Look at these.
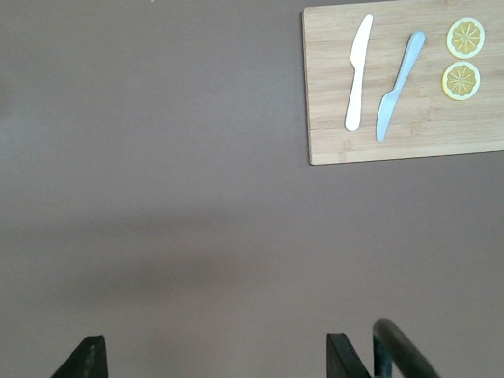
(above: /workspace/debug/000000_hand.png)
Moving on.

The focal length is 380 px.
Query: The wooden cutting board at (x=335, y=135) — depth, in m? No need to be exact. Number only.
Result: 0.59
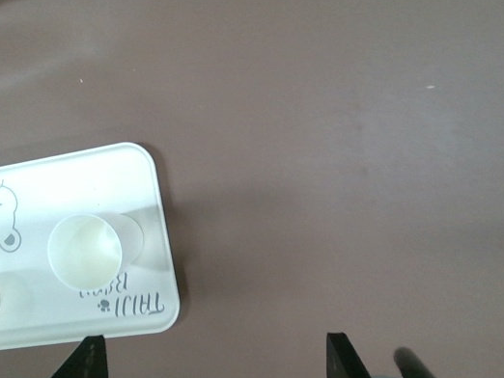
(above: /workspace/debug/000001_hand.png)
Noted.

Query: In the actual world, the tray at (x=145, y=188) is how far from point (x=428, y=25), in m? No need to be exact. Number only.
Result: 0.34
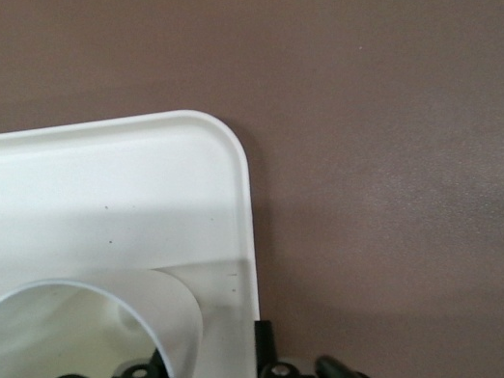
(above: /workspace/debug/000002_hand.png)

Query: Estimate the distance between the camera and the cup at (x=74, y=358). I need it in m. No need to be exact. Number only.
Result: 0.17
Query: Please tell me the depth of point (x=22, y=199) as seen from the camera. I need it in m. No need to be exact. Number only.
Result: 0.21
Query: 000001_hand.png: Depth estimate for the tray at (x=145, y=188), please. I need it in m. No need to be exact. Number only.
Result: 0.42
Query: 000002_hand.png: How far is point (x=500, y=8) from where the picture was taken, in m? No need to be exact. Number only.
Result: 0.19
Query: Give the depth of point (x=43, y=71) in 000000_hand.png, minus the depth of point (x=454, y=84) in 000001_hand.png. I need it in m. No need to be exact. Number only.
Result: 0.19
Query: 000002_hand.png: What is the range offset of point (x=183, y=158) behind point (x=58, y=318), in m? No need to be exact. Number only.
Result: 0.04
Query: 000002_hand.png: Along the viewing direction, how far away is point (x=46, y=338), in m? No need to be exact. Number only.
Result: 0.15
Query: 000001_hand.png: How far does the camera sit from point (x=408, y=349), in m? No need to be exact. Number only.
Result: 0.40
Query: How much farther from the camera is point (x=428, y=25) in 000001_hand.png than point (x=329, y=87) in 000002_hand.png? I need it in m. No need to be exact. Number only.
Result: 0.20
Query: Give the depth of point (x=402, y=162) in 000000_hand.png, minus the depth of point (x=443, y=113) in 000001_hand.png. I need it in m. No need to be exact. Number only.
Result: 0.22
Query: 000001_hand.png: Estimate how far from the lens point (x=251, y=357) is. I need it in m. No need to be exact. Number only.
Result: 0.42
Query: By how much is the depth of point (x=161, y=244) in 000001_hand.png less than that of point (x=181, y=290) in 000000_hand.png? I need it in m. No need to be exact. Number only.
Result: 0.20
